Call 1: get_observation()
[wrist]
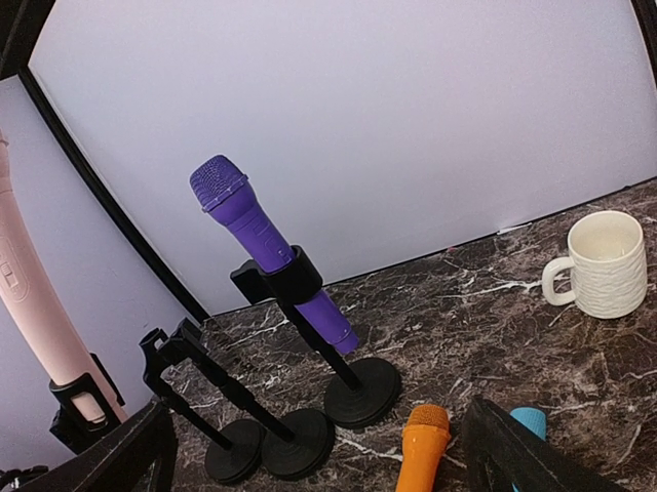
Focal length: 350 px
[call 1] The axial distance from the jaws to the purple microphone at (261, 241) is 21.2 centimeters.
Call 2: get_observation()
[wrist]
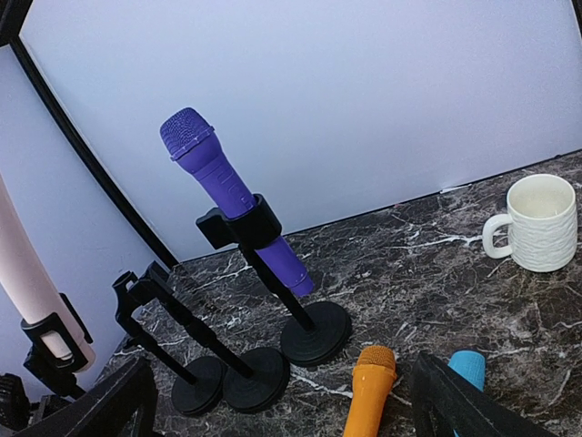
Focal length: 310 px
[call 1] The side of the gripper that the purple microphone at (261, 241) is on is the left.
